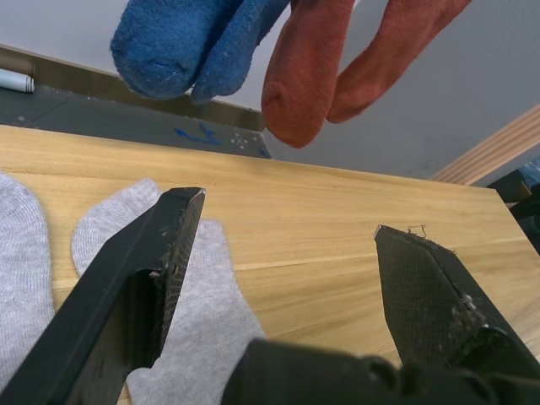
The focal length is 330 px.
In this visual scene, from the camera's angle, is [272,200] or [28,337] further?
[272,200]

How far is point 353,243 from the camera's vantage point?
1.169 feet

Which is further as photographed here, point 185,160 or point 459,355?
point 185,160

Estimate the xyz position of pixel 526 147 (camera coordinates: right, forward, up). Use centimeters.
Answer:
(56.4, 71.7, 12.3)

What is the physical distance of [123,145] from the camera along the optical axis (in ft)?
0.907

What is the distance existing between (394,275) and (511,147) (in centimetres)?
83.1

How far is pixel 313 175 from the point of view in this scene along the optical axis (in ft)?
1.311

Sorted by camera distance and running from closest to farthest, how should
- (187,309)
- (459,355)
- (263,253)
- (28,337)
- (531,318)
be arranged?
(459,355), (28,337), (187,309), (263,253), (531,318)

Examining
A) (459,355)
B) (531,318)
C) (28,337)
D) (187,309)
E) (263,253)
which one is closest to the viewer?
(459,355)

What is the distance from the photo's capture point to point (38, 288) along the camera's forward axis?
172 mm

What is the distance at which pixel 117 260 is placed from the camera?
0.063 metres

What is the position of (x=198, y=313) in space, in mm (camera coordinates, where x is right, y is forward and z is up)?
(-46, 217, -72)

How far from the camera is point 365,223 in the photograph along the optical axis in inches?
15.15

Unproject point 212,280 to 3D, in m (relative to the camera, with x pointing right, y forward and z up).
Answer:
(-0.041, 0.239, -0.056)

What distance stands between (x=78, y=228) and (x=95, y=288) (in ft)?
0.563

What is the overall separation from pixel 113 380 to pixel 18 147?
0.239 m

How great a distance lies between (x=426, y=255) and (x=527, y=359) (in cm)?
2.7

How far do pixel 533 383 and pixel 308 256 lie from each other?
10.48 inches

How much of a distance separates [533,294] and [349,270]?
1.089 ft

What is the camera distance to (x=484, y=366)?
62 millimetres

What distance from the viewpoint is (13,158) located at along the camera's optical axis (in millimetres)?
226

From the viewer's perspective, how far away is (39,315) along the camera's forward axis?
6.40 inches
